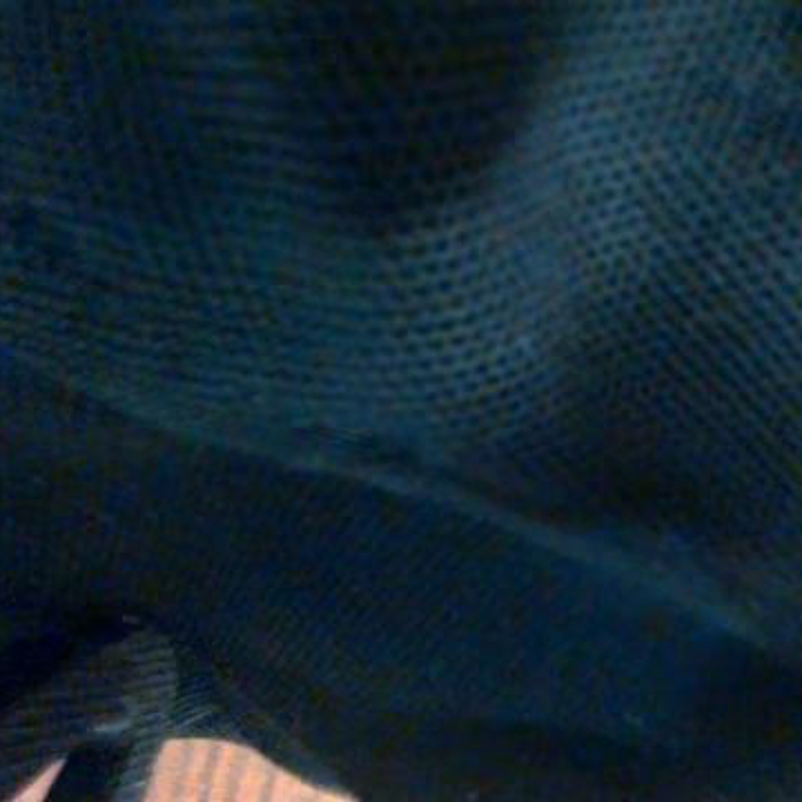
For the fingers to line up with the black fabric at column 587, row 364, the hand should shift 0.7 centimetres right.
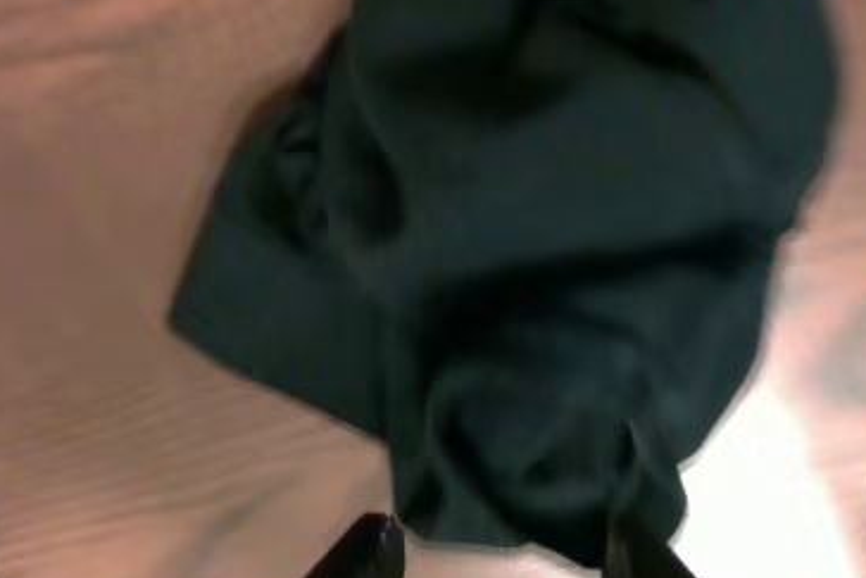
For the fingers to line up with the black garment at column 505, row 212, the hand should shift 0.7 centimetres right.
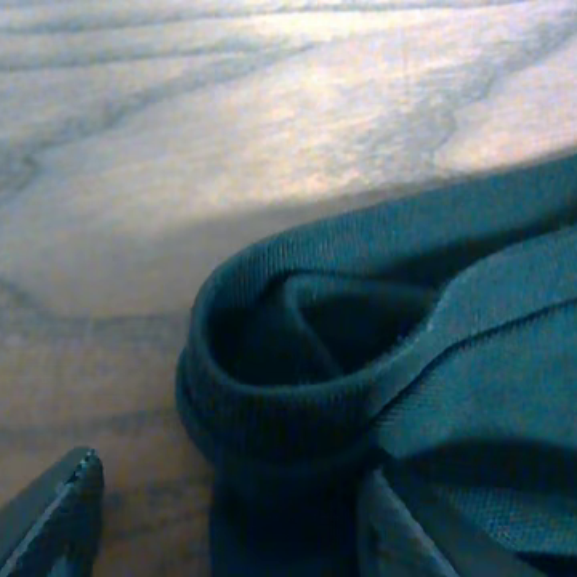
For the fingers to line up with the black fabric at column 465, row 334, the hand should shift 4.8 centimetres right.
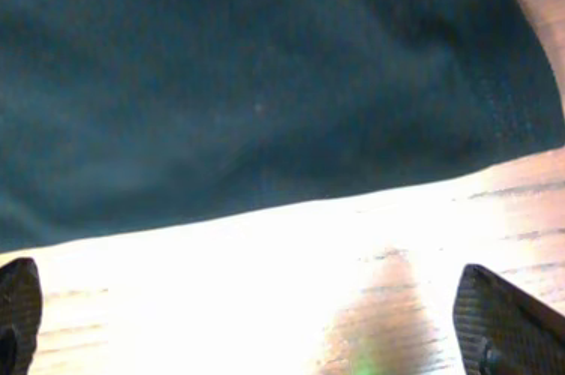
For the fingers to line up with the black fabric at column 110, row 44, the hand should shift 4.6 centimetres left.
